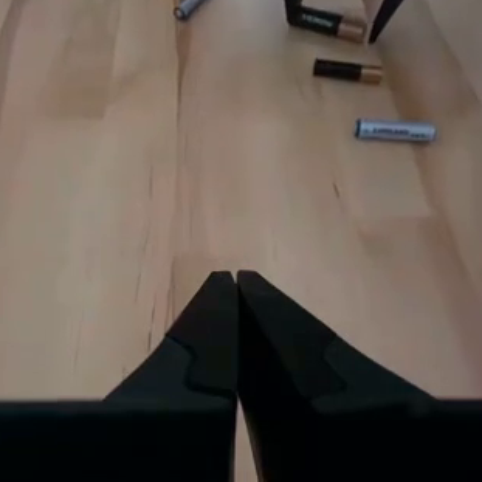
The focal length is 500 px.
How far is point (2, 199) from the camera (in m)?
0.28
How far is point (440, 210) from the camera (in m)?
0.26
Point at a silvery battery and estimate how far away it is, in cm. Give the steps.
Location: (417, 132)
Endpoints: (355, 128), (435, 133)
Span in the image = √((435 - 355)² + (133 - 128)²) = 80 px
Real span ≈ 4.4 cm
Depth = focal length · real span / span in the image = 500 · 4.4 / 80 = 27.5 cm
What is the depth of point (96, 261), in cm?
25.3
